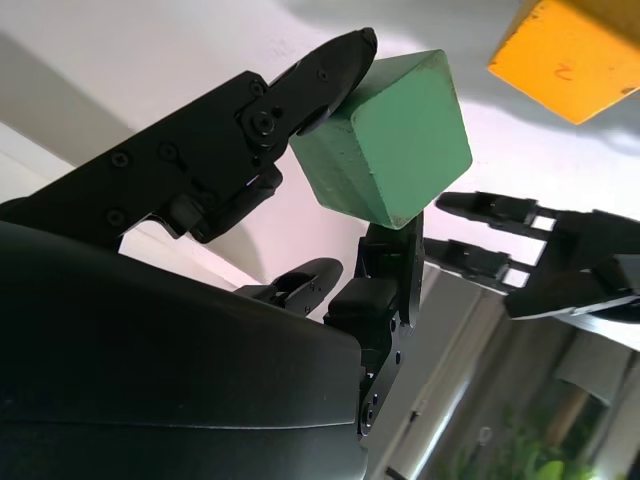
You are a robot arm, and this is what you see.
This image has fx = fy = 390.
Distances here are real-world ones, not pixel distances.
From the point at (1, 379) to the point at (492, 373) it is 1.92 metres.
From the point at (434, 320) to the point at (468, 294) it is 0.19 metres.
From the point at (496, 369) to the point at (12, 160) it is 1.80 metres.
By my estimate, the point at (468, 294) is 1.75 metres from the camera.
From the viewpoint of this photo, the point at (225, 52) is 0.54 metres away.
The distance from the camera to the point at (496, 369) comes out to 1.72 metres.
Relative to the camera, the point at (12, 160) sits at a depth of 0.53 metres.
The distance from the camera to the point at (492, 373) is 1.72 metres.
